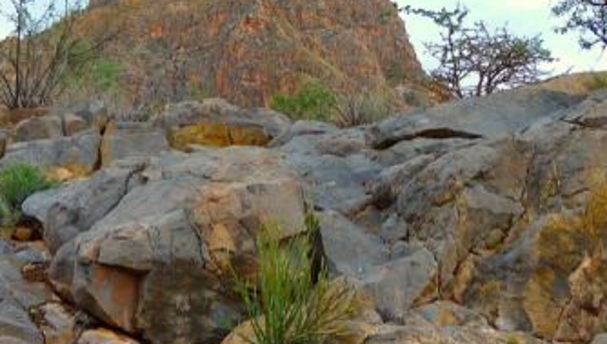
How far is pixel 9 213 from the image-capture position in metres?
8.61

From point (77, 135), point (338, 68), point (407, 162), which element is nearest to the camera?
point (407, 162)

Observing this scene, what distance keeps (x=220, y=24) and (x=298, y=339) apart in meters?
25.7

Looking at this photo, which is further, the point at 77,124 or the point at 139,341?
the point at 77,124

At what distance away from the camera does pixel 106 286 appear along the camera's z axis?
21.6ft

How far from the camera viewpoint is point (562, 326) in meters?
7.05

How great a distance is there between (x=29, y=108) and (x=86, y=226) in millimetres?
7136

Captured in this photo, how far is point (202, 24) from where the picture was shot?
3088 centimetres

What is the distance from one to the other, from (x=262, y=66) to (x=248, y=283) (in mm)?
22087

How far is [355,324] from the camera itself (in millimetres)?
6208

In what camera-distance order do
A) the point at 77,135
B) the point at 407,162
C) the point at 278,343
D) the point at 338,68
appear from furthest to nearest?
1. the point at 338,68
2. the point at 77,135
3. the point at 407,162
4. the point at 278,343

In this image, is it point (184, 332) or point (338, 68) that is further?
point (338, 68)

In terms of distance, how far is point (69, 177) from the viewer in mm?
10634

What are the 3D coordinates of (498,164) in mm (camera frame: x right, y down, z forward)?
(1627, -56, 8007)

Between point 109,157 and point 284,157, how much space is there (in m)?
2.96

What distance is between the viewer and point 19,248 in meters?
7.97

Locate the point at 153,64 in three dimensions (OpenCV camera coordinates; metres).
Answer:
(-4.08, -2.90, 26.40)

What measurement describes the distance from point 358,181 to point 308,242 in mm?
2235

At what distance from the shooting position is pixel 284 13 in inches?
1309

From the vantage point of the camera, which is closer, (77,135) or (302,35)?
(77,135)

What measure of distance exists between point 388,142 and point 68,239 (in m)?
3.75

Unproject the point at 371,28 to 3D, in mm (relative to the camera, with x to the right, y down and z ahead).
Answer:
(2380, -4982, 33941)

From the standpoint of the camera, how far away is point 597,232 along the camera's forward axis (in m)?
7.45
